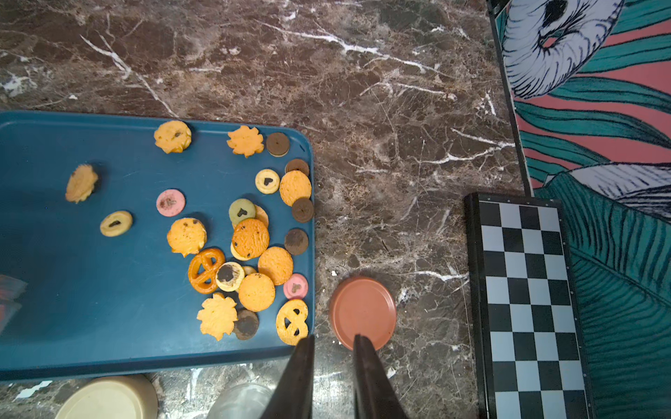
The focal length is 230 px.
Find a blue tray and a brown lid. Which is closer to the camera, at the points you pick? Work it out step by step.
Blue tray: at (106, 316), depth ~ 25.4 cm
Brown lid: at (362, 307), depth ~ 28.6 cm
Depths: 25.4 < 28.6
Closer: blue tray
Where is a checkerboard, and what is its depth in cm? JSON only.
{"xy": [529, 355], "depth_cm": 29.5}
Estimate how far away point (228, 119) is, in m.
0.325
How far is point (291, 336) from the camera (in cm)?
27.3
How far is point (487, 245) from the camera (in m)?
0.316
